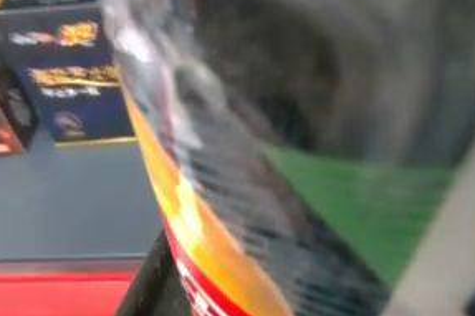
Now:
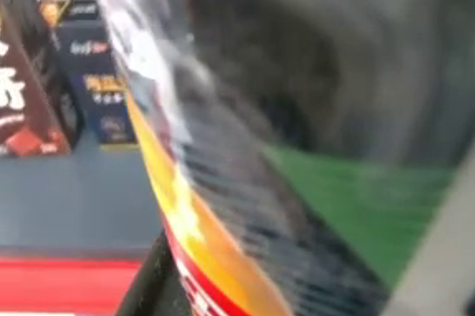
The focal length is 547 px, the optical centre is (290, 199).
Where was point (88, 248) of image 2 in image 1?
[45, 260]
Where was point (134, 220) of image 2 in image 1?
[96, 227]
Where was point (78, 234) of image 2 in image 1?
[34, 244]
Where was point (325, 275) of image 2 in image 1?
on the gripper
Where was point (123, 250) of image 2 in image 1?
[83, 261]
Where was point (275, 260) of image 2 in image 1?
on the gripper
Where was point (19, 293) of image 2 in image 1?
out of view
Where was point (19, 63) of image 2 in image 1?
out of view
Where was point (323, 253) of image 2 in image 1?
on the gripper
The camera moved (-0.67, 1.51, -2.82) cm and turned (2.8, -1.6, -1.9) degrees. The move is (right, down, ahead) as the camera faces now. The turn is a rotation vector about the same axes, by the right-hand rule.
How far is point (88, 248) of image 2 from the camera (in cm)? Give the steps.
In image 1: (45, 260)
Lens distortion: small
Without the rotation = (45, 260) rotated by (-2.8, 1.6, 1.9) degrees = (59, 278)
Disparity in y = 278 - 248 = 30 px
Pixels from centre = 278 - 199 = 79 px
Depth = (focal length * move down - pixels from centre * move ahead) / disparity = (547 * 1.51 - 79 * (-2.82)) / 30 = (825.97 - (-222.78)) / 30 = 1048.75 / 30 = 35.0 cm
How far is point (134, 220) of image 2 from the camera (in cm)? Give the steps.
In image 1: (96, 227)
Lens distortion: small
Without the rotation = (96, 227) rotated by (-2.8, 1.6, 1.9) degrees = (111, 247)
Disparity in y = 247 - 220 = 27 px
Pixels from centre = 247 - 199 = 48 px
Depth = (focal length * move down - pixels from centre * move ahead) / disparity = (547 * 1.51 - 48 * (-2.82)) / 27 = (825.97 - (-135.36)) / 27 = 961.33 / 27 = 35.6 cm
